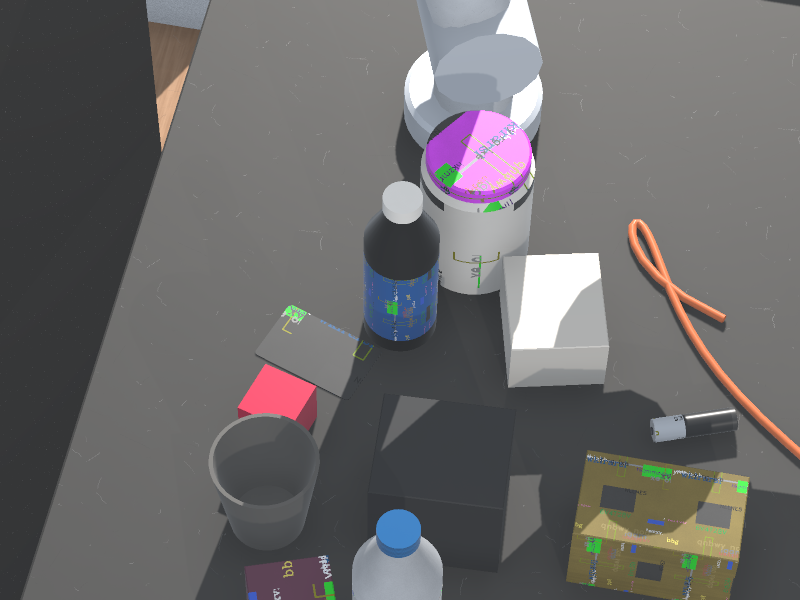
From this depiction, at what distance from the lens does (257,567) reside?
1851mm

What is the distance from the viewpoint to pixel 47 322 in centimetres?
275.1

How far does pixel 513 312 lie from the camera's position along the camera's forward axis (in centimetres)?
200.2

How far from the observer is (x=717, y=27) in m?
2.234

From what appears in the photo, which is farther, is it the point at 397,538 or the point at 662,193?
the point at 662,193

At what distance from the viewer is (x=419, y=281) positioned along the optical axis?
6.467ft

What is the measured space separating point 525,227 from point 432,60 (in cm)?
15.2

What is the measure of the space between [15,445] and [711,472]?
101.8 cm

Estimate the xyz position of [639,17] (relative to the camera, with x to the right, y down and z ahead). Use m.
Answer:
(0.206, -0.243, 2.239)

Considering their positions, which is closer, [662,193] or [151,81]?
[662,193]

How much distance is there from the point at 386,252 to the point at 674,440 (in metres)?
0.270

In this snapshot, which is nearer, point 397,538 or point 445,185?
point 397,538

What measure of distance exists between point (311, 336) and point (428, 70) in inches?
10.27

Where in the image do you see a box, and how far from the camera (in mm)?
(553,320), 1999 mm

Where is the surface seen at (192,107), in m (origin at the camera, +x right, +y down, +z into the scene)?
(-0.173, -0.161, 2.179)

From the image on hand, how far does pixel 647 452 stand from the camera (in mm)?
1997

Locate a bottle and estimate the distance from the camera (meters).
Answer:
(401, 270), 1.953 meters

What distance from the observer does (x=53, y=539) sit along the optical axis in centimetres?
194.9

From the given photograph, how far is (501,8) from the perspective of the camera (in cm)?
203.3
